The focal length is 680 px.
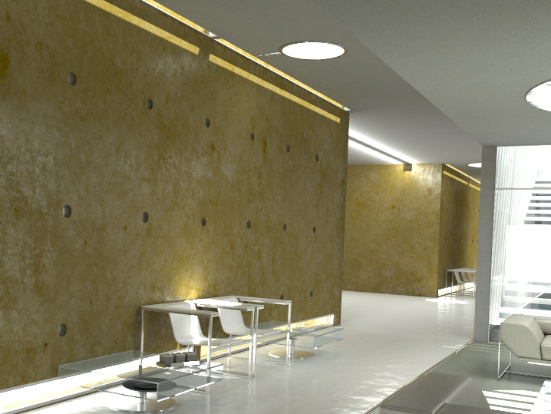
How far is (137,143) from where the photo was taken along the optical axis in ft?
19.2

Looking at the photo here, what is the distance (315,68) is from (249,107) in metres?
0.97

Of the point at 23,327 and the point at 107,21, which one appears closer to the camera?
the point at 23,327

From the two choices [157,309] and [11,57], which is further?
[157,309]

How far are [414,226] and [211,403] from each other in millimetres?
12675

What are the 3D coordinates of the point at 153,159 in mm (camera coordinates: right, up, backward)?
(-1091, 427, -6072)

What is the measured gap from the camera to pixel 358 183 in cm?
1792

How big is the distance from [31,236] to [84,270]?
0.63 m

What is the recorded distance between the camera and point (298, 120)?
8.99m

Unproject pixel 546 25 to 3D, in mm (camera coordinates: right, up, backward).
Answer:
(1676, 1118, -4409)

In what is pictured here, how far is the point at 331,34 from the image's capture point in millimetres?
6742

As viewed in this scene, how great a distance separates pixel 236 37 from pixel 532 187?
480 cm

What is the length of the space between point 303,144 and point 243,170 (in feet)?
5.76

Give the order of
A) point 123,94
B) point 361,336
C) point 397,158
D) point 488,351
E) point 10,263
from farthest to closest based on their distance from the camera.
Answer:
point 397,158 → point 361,336 → point 488,351 → point 123,94 → point 10,263

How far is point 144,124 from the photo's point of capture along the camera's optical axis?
5942 millimetres

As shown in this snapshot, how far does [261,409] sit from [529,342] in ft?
9.85

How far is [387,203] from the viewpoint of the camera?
17552 mm

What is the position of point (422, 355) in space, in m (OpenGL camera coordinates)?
(1.73, -1.75, -8.10)

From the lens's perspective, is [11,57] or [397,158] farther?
[397,158]

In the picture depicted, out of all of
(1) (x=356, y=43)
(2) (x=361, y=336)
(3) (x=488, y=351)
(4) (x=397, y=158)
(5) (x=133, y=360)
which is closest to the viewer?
(5) (x=133, y=360)

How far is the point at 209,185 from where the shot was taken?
6.96m

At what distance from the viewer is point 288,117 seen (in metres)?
8.72

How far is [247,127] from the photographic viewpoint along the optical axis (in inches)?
303
